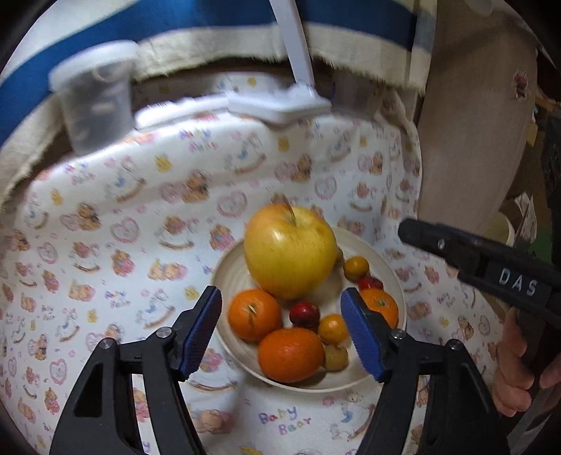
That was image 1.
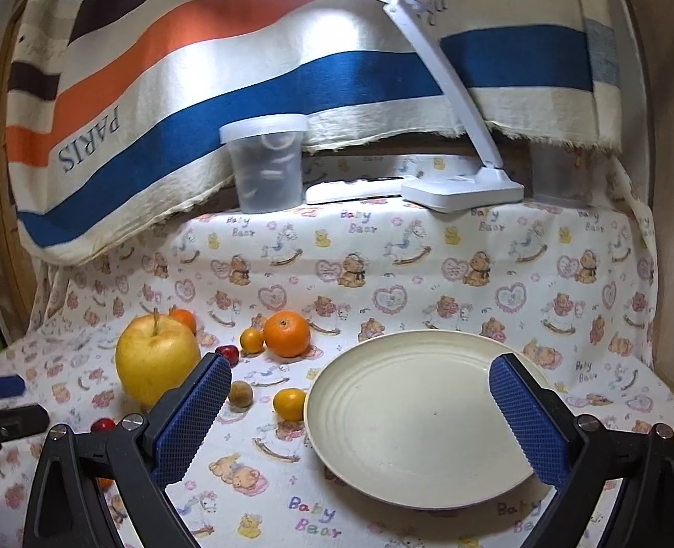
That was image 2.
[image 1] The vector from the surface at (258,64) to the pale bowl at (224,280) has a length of thirty-one centimetres.
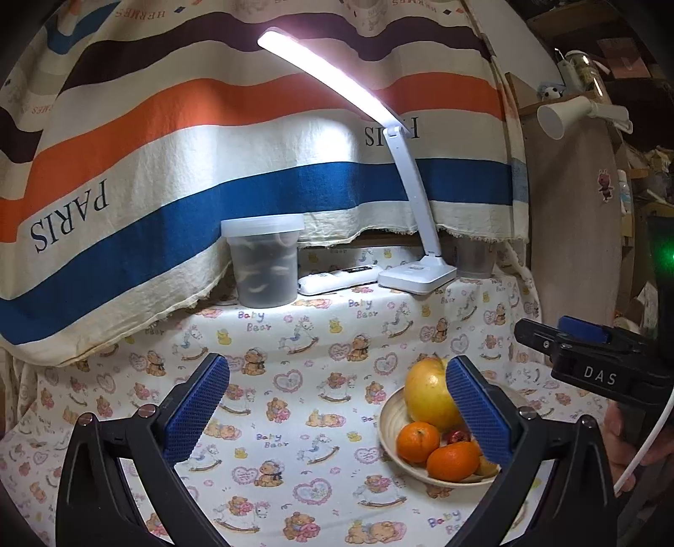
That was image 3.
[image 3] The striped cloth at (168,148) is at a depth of twenty centimetres.
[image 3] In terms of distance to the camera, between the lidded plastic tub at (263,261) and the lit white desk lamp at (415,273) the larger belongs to the lit white desk lamp.
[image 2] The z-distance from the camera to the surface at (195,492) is seventeen centimetres.
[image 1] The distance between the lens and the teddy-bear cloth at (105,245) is nineteen centimetres.
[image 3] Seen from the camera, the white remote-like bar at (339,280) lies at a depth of thirty-six centimetres.
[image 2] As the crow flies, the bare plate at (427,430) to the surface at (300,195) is twenty-eight centimetres.
